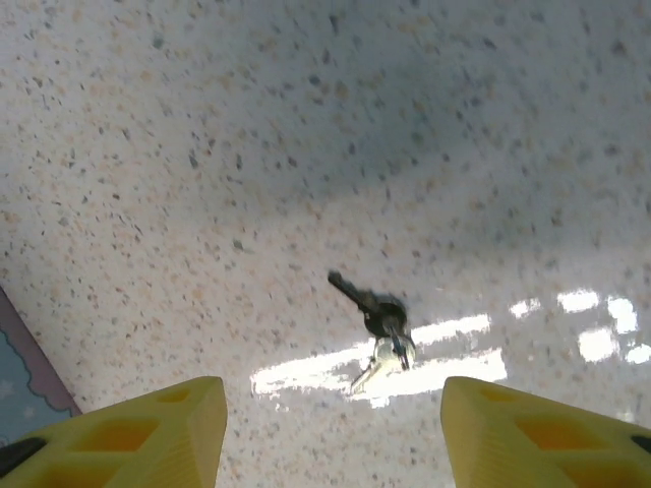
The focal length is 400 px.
sideways move to the thin metal key near [385, 361] ... right: 2 cm
end effector approach distance the thin metal key near [385, 361] ... 4 cm
